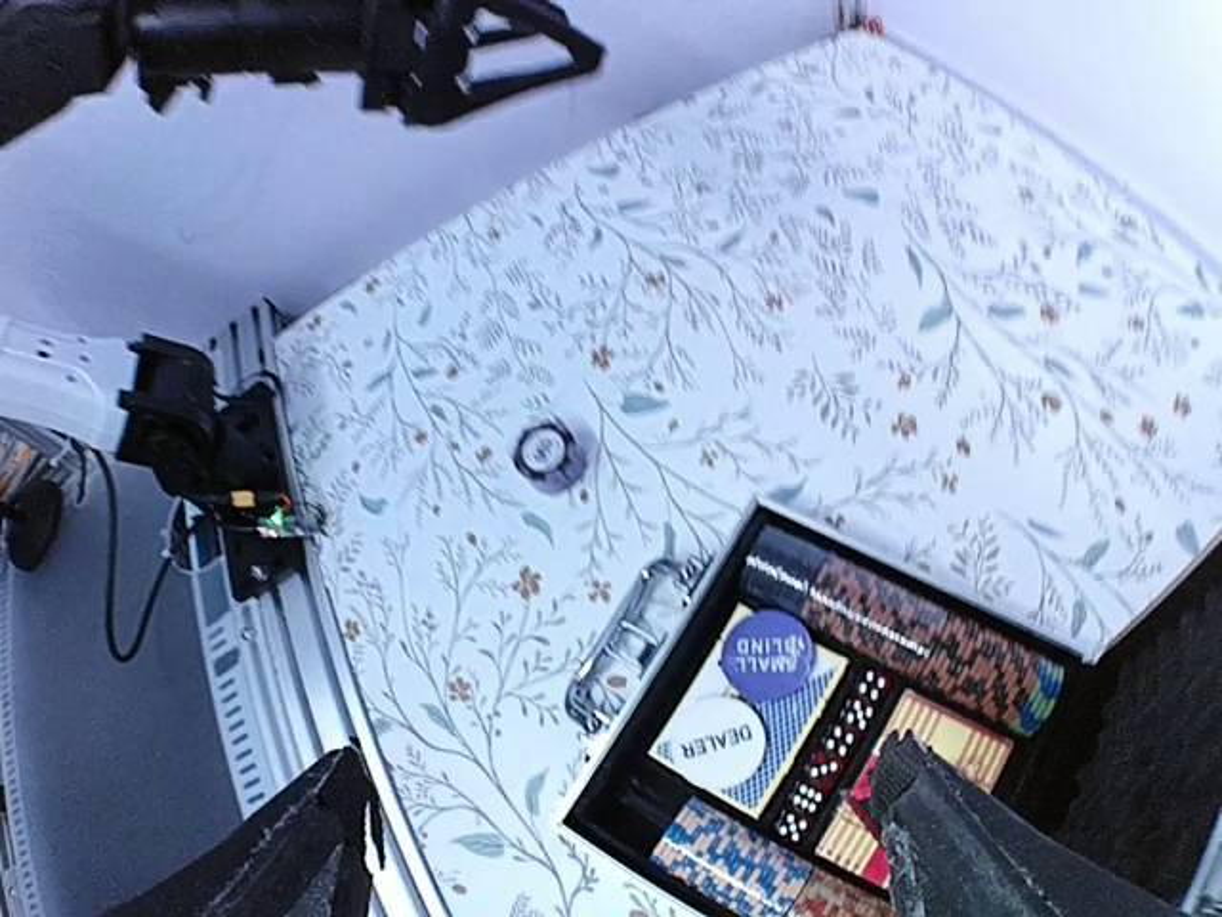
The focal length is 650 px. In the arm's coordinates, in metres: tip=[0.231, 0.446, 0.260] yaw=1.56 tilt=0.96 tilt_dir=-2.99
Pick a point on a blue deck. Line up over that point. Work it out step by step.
Blue deck: pixel (781, 746)
Spot straight below the gripper: (730, 780)
Gap right in the picture ≈ 0.026 m
Gap up in the picture ≈ 0.015 m
Picture right, in the arm's axes = (cos(yaw), sin(yaw)) = (cos(1.56), sin(1.56)) = (0.011, 1.000)
Picture up, in the arm's axes = (-sin(yaw), cos(yaw)) = (-1.000, 0.011)
Move = gap right × picture right + gap up × picture up = 0.026 × (0.011, 1.000) + 0.015 × (-1.000, 0.011) = (-0.015, 0.026) m
Goal = tip + move = (0.231, 0.446) + (-0.015, 0.026) = (0.216, 0.472) m
Length of the move = √((-0.015)² + 0.026²) = 0.030 m
Lined up already (within 0.02 m)? 0.030 ≥ 0.02, so no
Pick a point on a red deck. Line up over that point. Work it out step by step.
Red deck: pixel (883, 789)
Spot straight below the gripper: (730, 780)
Gap right in the picture ≈ 0.041 m
Gap up in the picture ≈ -0.005 m
Picture right, in the arm's axes = (cos(yaw), sin(yaw)) = (cos(1.56), sin(1.56)) = (0.011, 1.000)
Picture up, in the arm's axes = (-sin(yaw), cos(yaw)) = (-1.000, 0.011)
Move = gap right × picture right + gap up × picture up = 0.041 × (0.011, 1.000) + (-0.005) × (-1.000, 0.011) = (0.005, 0.041) m
Goal = tip + move = (0.231, 0.446) + (0.005, 0.041) = (0.236, 0.487) m
Length of the move = √(0.005² + 0.041²) = 0.041 m
Lined up already (within 0.02 m)? 0.041 ≥ 0.02, so no
